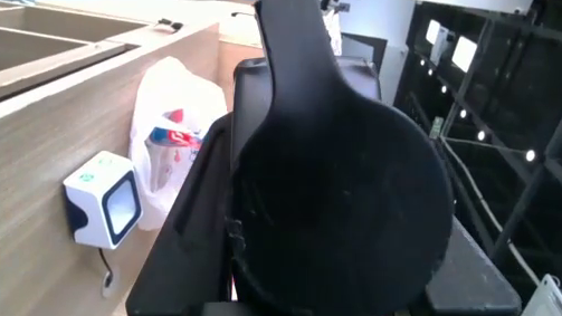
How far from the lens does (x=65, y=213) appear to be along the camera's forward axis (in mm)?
501

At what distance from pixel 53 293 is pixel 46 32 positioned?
33.60 inches

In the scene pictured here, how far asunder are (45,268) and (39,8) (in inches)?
34.40

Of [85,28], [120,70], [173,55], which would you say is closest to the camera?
[120,70]

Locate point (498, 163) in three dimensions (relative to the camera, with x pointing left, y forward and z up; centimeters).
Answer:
(-277.7, 480.2, -6.5)

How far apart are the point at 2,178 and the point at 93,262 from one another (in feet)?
0.904

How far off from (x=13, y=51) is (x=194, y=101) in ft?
1.498

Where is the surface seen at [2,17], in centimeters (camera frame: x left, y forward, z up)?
(79.4, 98.5, 40.2)

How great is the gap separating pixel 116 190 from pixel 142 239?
30.8 cm

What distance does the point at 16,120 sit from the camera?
378 millimetres

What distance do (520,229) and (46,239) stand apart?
481.2 cm

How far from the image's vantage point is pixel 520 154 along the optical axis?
171.76 inches

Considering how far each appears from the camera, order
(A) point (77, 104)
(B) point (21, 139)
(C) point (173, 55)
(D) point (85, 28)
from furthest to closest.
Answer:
(D) point (85, 28), (C) point (173, 55), (A) point (77, 104), (B) point (21, 139)

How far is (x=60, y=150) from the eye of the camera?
463 millimetres

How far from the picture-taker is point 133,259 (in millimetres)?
767

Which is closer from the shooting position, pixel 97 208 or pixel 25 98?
pixel 25 98

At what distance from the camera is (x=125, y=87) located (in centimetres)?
59.0

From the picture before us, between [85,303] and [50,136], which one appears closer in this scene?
[50,136]

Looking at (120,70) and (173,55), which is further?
(173,55)

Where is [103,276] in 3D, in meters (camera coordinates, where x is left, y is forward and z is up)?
(0.320, 0.651, -0.213)

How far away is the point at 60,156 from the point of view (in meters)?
0.467

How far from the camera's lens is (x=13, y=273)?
42.7 centimetres

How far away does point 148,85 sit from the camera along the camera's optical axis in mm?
615
